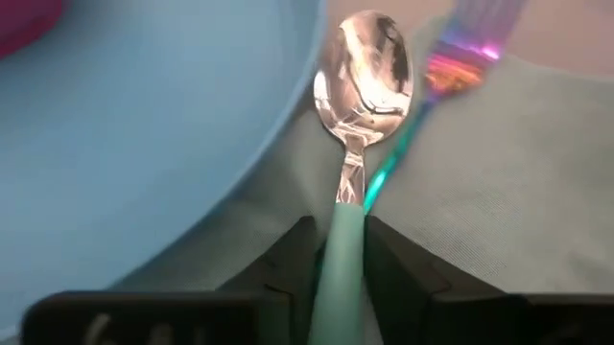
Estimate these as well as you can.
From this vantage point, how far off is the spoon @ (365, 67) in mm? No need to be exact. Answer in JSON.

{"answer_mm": 116}

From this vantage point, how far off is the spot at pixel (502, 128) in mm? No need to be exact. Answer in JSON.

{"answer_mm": 122}

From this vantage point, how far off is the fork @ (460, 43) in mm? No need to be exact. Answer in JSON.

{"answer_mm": 131}

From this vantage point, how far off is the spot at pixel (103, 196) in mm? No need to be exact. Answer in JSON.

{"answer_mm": 110}

